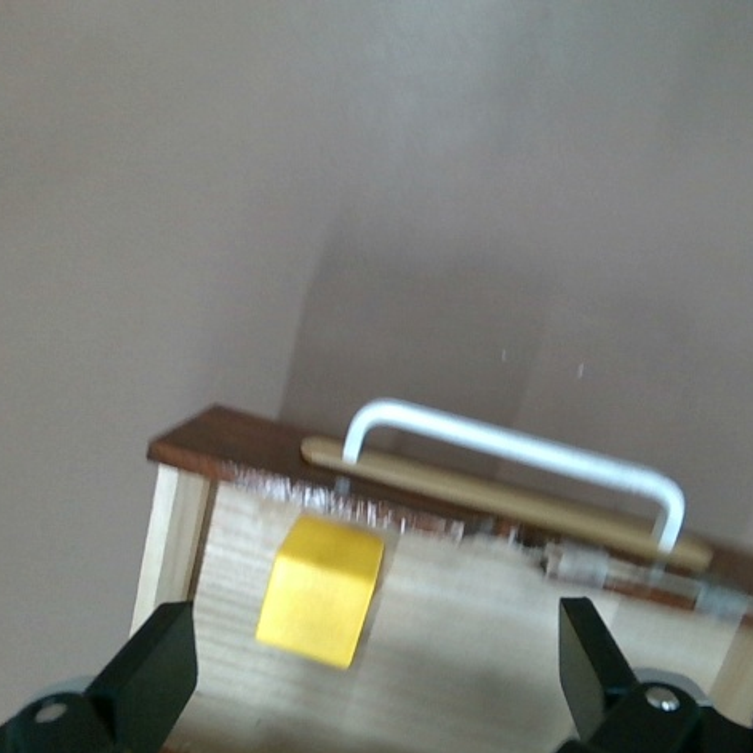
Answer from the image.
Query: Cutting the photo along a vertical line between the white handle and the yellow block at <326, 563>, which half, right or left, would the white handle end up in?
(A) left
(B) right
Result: (B) right
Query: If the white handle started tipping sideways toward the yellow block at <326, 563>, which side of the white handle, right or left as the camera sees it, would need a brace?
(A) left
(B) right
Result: (A) left
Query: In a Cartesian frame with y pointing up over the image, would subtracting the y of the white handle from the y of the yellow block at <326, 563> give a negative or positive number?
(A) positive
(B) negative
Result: (B) negative
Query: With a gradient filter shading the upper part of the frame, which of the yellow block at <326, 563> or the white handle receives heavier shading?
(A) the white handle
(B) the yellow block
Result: (A) the white handle
